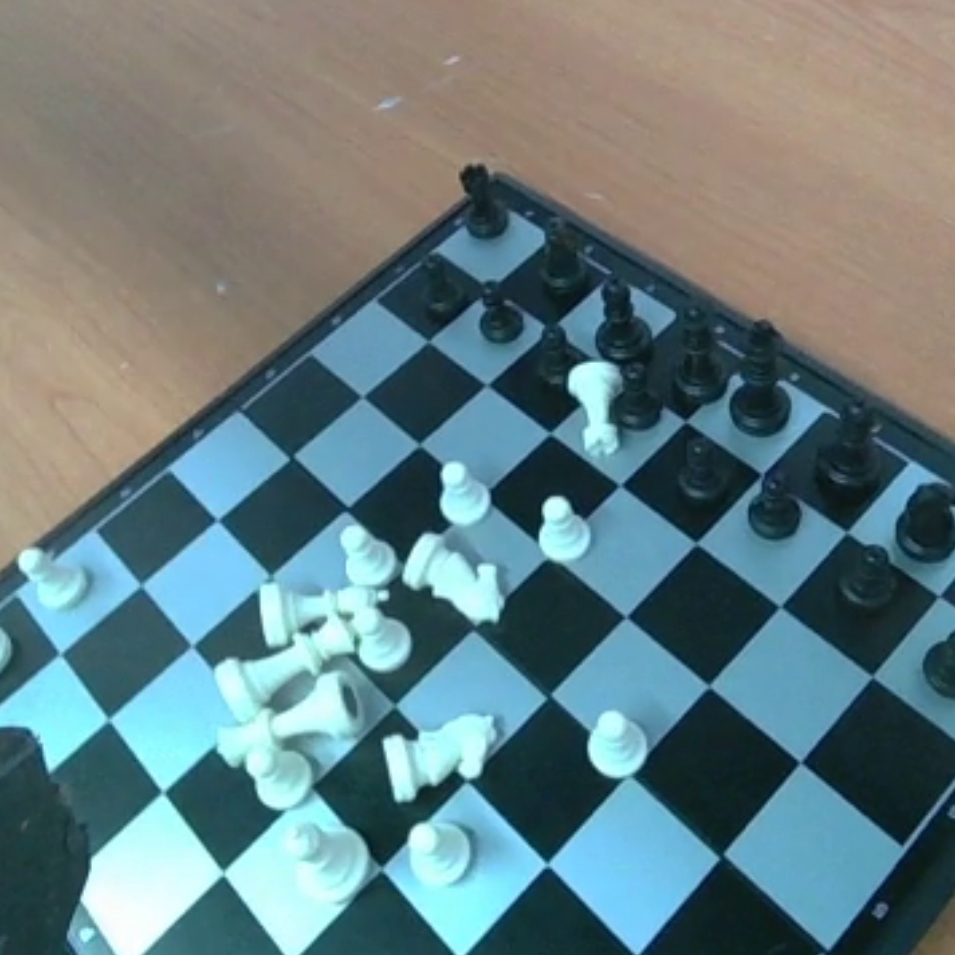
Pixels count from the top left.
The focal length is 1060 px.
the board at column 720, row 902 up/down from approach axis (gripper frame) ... Down by 6 in
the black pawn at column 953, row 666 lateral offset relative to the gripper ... Right by 4 in
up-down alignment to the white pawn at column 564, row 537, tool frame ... Down by 4 in
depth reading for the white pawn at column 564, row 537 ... 13 in
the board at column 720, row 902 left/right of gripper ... Right
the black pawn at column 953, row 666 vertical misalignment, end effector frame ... Down by 4 in
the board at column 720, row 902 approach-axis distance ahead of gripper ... 4 in
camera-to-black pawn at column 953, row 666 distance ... 11 in
